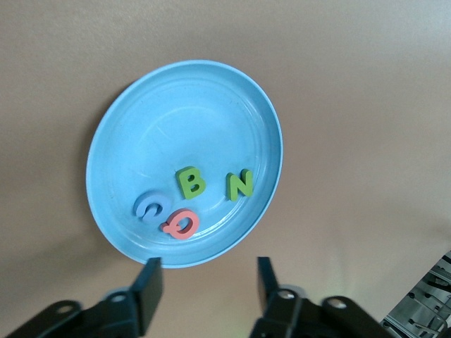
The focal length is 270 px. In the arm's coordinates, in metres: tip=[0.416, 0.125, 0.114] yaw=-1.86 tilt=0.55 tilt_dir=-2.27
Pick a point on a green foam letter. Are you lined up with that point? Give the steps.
Green foam letter: at (235, 183)
Going straight down, the gripper lands at: (156, 201)
Offset right in the picture ≈ 0.088 m
Offset up in the picture ≈ 0.000 m
Picture right, in the arm's axes = (cos(yaw), sin(yaw)) = (cos(-1.86), sin(-1.86)) = (-0.285, -0.958)
Picture up, in the arm's axes = (-sin(yaw), cos(yaw)) = (0.958, -0.285)
Move = offset right · picture right + offset up · picture up = 0.088 · (-0.285, -0.958) + 0.000 · (0.958, -0.285) = (-0.025, -0.084) m
Goal = tip + move = (0.416, 0.125) + (-0.025, -0.084) = (0.391, 0.041) m
Length of the move = √((-0.025)² + (-0.084)²) = 0.088 m
Lined up (within 0.02 m)? 0.088 ≥ 0.02, so no
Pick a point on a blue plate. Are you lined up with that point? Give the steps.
Blue plate: at (198, 114)
Going straight down, the gripper lands at: (156, 201)
Offset right in the picture ≈ 0.050 m
Offset up in the picture ≈ 0.077 m
Picture right, in the arm's axes = (cos(yaw), sin(yaw)) = (cos(-1.86), sin(-1.86)) = (-0.285, -0.958)
Picture up, in the arm's axes = (-sin(yaw), cos(yaw)) = (0.958, -0.285)
Move = offset right · picture right + offset up · picture up = 0.050 · (-0.285, -0.958) + 0.077 · (0.958, -0.285) = (0.060, -0.070) m
Goal = tip + move = (0.416, 0.125) + (0.060, -0.070) = (0.476, 0.055) m
Length of the move = √(0.060² + (-0.070)²) = 0.092 m
Lined up (within 0.02 m)? 0.092 ≥ 0.02, so no
